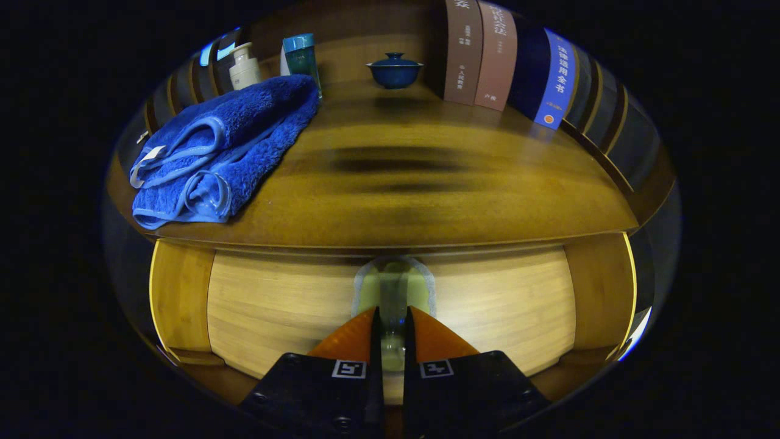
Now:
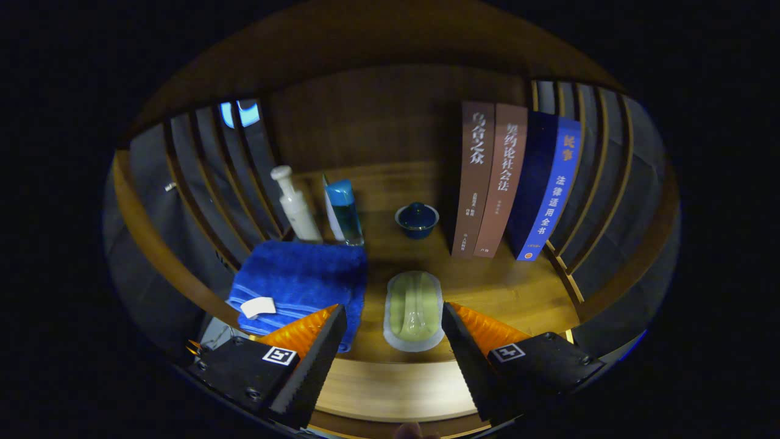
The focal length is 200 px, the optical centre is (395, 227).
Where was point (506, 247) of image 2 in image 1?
[516, 111]
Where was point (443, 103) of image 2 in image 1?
out of view
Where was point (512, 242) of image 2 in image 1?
[522, 109]
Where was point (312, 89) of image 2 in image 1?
out of view
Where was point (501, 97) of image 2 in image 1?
out of view
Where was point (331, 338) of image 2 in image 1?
on the gripper
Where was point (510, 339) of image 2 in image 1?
on the gripper
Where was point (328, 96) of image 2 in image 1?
out of view
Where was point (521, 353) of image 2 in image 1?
on the gripper
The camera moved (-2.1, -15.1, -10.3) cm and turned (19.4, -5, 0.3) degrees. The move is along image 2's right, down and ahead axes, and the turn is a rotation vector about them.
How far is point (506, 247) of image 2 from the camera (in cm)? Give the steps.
Match in image 1: (516, 111)
Lens distortion: too large to triangulate
Depth ≈ 31.9 cm
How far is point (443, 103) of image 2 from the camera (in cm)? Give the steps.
Match in image 1: out of view, so can't triangulate
Depth ≈ 27.5 cm
